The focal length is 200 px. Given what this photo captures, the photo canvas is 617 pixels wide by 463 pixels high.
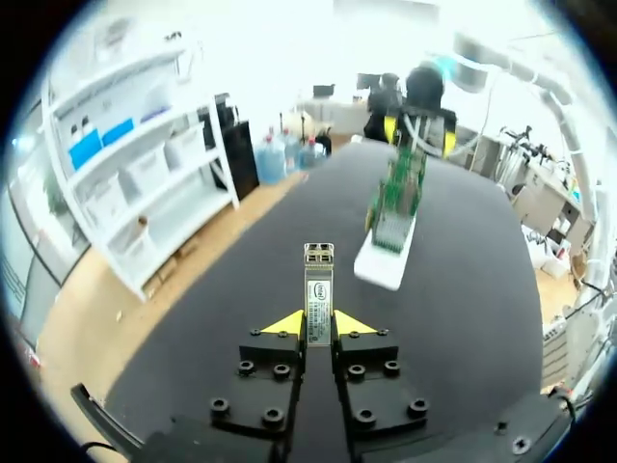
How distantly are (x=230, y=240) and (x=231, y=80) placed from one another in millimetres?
1676

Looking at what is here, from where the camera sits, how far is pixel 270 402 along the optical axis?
48 millimetres

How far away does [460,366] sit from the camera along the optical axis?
189 mm

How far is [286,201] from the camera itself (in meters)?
0.47

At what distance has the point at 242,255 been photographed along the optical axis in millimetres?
353

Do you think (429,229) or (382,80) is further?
(382,80)

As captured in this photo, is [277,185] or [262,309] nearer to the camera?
[262,309]

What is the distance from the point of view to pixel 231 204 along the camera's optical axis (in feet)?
5.84

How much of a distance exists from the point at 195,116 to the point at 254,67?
3.334ft

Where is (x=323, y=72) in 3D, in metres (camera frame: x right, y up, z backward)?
(0.087, 2.708, -2.570)

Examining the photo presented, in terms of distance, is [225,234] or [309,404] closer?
[309,404]

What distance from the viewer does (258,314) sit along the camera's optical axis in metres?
0.27

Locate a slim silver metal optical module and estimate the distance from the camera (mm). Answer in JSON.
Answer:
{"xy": [318, 285], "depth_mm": 100}

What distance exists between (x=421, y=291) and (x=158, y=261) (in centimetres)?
147.6

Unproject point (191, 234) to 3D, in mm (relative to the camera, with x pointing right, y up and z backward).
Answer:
(-1030, 8, -1420)

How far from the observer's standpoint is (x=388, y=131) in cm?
29.7

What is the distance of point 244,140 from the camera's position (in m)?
1.57

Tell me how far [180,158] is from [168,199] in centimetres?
58.8
